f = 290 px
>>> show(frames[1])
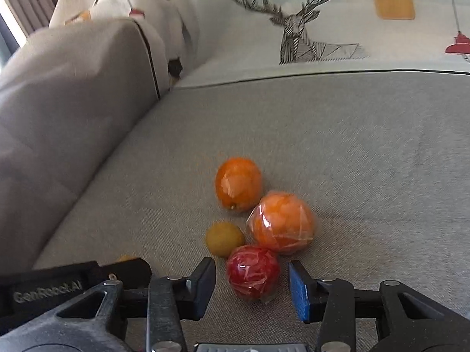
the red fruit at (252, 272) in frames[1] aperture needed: 3.1 cm
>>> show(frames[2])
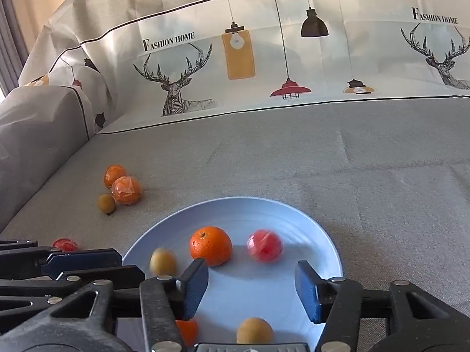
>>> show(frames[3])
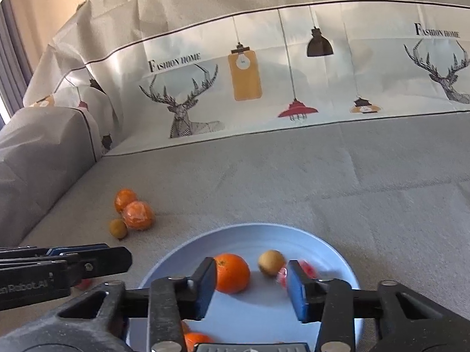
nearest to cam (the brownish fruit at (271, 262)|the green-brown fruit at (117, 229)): the brownish fruit
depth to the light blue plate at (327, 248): 24.5 cm
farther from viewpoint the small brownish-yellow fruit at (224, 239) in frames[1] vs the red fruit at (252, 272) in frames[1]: the small brownish-yellow fruit
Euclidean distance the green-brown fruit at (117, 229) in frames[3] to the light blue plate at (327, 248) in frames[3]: 26.4 cm
